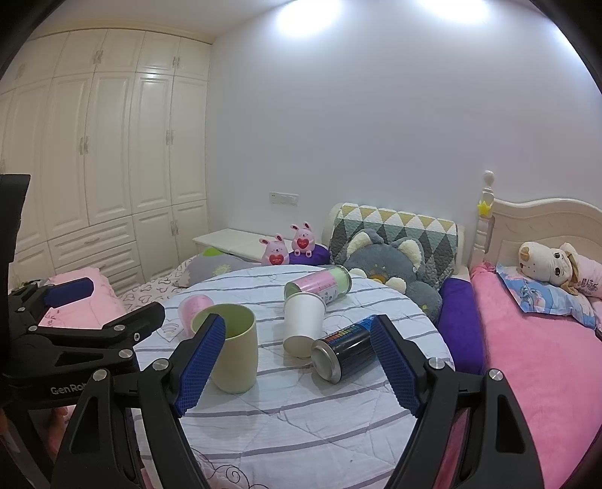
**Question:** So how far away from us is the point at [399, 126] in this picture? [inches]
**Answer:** 39.7 inches

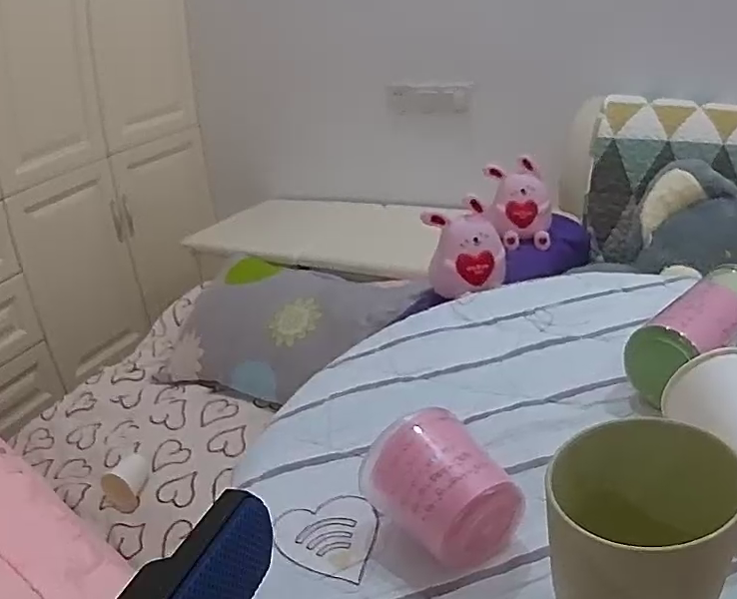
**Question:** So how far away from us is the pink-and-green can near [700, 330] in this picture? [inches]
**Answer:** 14.0 inches

